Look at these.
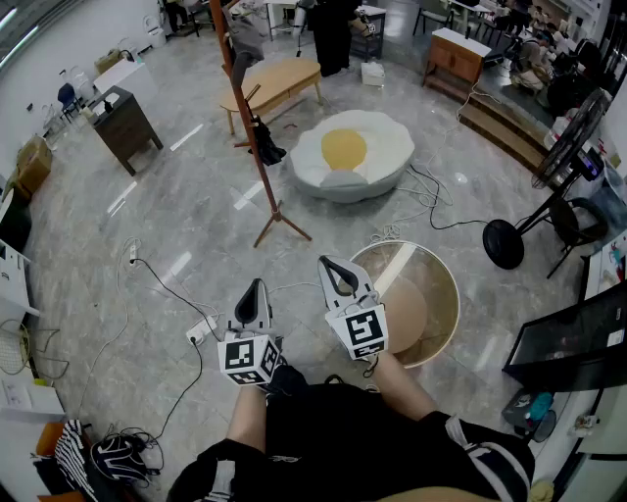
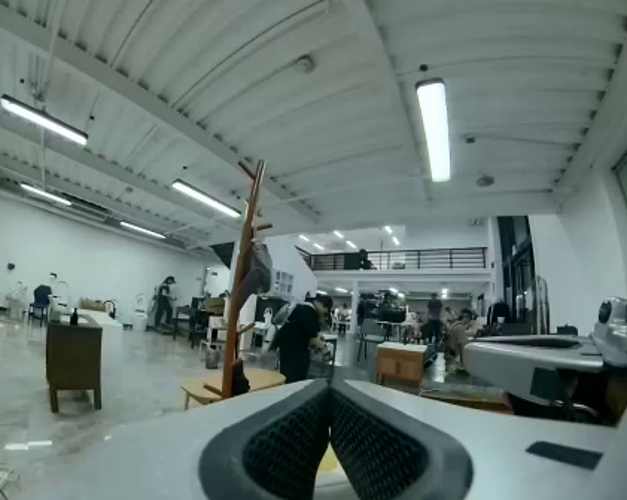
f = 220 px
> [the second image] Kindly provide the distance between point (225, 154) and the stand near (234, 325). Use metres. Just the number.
2.36
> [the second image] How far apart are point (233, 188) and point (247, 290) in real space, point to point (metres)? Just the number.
3.19
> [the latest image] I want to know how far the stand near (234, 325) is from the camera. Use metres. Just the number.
0.74
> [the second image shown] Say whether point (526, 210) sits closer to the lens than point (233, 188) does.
Yes.
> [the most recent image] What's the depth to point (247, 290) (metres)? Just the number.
0.76
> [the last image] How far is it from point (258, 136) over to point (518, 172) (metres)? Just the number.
3.12
